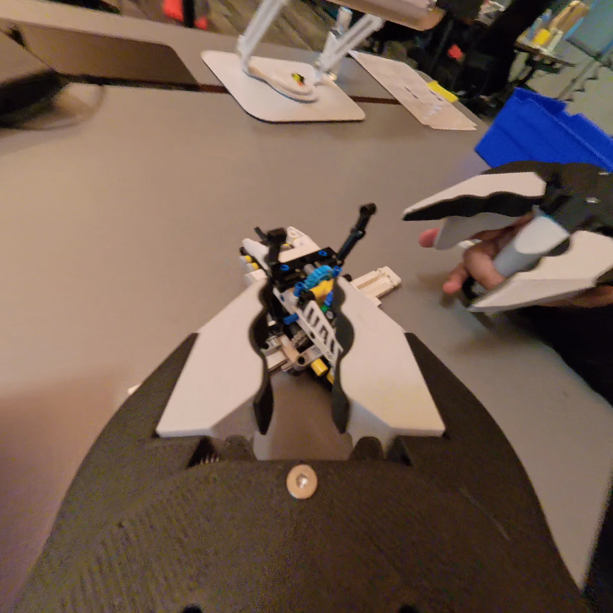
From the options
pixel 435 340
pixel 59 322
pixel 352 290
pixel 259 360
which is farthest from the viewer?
pixel 435 340

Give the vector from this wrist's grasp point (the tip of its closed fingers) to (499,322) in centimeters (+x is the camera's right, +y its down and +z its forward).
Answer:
(21.5, 3.2, 13.4)

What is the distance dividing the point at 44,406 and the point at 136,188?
0.579ft

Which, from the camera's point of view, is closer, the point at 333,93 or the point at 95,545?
the point at 95,545

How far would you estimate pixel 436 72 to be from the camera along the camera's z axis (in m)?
1.911

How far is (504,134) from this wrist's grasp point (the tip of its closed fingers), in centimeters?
57.7

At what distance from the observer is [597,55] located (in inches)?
157.74

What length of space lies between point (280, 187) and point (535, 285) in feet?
0.788

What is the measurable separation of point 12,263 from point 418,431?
241mm

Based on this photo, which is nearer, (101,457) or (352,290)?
(101,457)

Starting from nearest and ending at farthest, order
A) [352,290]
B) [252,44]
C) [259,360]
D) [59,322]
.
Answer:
[259,360], [352,290], [59,322], [252,44]

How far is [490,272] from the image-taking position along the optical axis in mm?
213

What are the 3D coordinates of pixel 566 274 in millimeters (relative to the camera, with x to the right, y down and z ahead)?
(137, -17, 136)

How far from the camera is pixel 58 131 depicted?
0.223 m

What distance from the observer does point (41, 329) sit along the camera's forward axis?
15.0 centimetres

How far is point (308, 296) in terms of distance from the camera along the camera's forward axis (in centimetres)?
13.9

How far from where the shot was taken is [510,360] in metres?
0.262

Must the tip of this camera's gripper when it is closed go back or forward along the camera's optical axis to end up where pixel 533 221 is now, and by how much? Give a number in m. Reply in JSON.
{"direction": "forward", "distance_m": 0.037}

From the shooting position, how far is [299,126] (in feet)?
1.177

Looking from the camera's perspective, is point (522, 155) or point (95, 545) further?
point (522, 155)

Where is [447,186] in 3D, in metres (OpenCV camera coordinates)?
(0.226, -0.191, 0.411)

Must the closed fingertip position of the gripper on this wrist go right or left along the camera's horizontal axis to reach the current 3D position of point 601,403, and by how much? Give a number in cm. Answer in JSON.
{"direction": "right", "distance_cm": 31.3}

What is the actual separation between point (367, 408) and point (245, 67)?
0.482 meters

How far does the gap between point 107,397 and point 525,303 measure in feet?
0.766

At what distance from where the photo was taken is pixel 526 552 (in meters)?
0.045

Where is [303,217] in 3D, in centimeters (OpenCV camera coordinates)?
(-0.3, -9.3, 27.0)

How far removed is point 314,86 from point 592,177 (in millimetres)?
405
